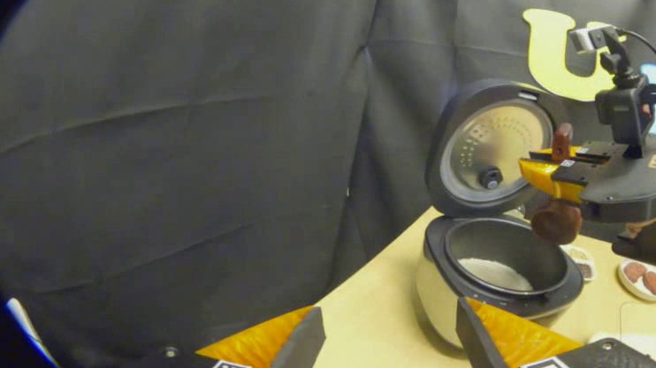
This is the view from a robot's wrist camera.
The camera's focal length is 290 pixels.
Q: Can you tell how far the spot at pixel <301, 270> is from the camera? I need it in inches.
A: 36.8 in
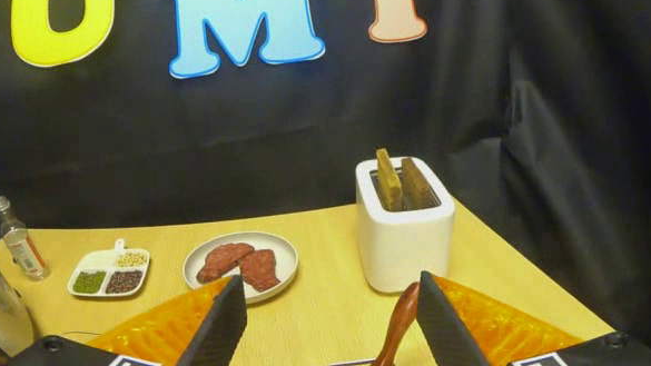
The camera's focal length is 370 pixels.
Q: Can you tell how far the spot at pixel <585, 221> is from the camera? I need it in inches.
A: 29.8 in
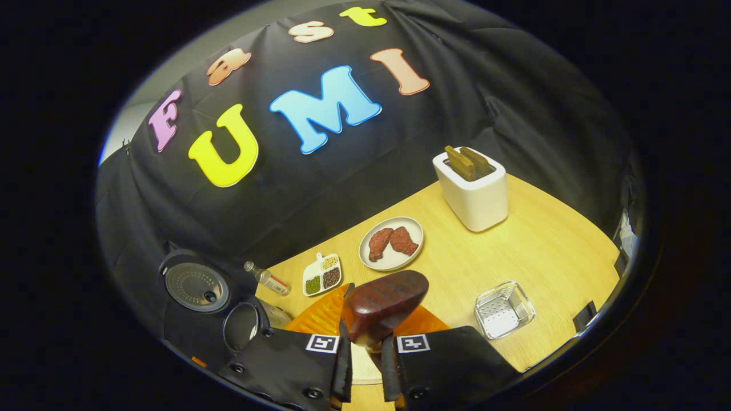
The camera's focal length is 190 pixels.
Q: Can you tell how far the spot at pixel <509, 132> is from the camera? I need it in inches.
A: 23.5 in
